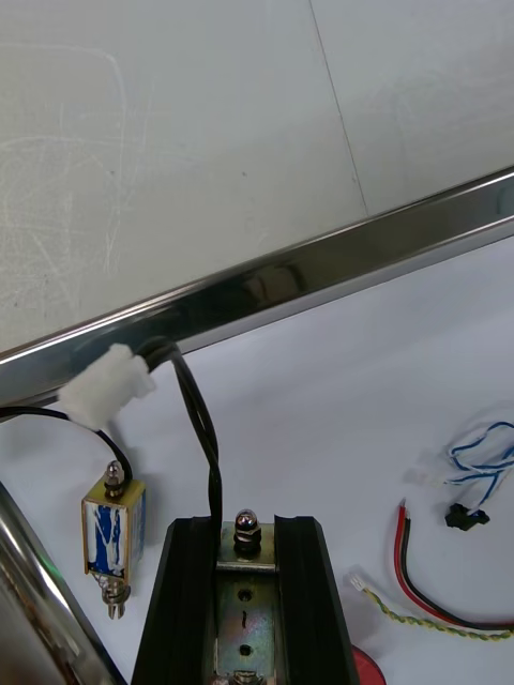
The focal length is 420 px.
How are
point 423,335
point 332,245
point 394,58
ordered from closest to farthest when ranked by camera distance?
point 332,245
point 394,58
point 423,335

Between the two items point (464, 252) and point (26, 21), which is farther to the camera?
point (464, 252)

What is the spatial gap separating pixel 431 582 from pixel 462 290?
0.386ft

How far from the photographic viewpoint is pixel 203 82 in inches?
4.51

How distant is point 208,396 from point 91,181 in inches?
2.88

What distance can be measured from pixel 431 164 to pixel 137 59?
0.089 meters

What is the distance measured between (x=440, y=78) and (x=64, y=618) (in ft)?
0.712

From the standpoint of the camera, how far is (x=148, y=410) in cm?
13.6

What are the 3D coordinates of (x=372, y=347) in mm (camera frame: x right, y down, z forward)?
(41, 5, 137)

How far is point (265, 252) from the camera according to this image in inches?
5.02

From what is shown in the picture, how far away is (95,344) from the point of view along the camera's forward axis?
98 millimetres

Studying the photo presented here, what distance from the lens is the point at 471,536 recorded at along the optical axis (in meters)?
0.162

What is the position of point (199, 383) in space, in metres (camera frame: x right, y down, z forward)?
(-0.015, 0.017, 0.135)

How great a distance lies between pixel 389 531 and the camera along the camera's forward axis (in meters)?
0.157

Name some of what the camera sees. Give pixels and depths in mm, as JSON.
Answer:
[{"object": "metal tray", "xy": [322, 279], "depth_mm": 99}]

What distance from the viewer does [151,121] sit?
0.116 meters

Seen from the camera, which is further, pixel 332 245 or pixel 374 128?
pixel 374 128

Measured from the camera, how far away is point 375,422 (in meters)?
0.144
